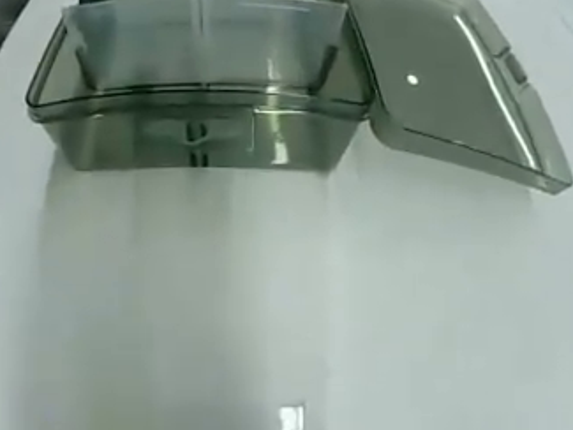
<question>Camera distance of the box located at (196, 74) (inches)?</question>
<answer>6.5</answer>
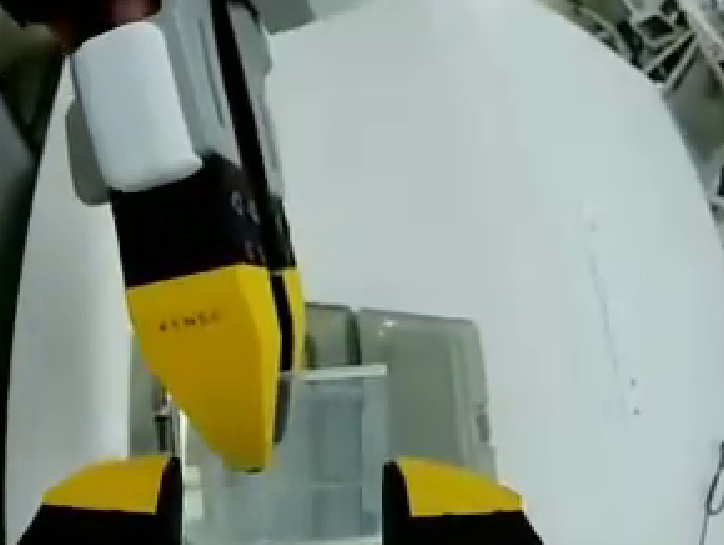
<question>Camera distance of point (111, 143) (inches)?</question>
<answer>3.6</answer>
